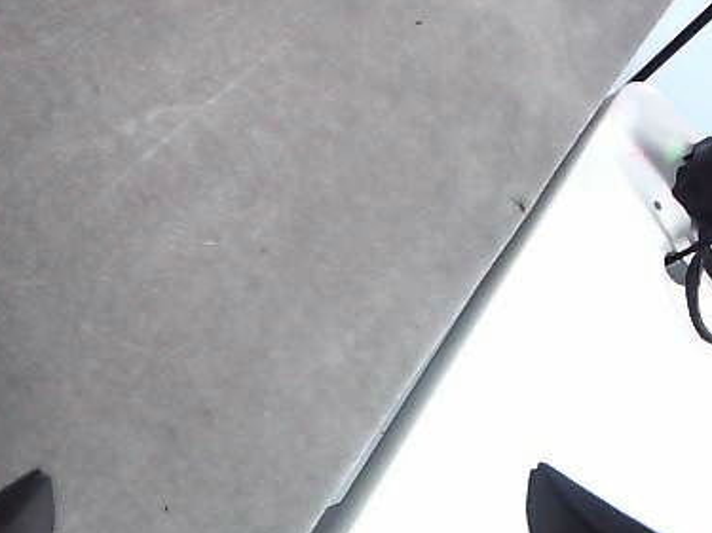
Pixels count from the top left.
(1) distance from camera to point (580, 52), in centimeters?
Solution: roughly 51.7 cm
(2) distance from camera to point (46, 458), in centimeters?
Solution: roughly 27.8 cm
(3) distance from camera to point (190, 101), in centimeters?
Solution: roughly 35.5 cm
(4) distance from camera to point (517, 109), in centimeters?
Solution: roughly 46.9 cm
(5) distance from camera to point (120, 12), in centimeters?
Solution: roughly 35.1 cm
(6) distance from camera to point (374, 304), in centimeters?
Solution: roughly 37.4 cm
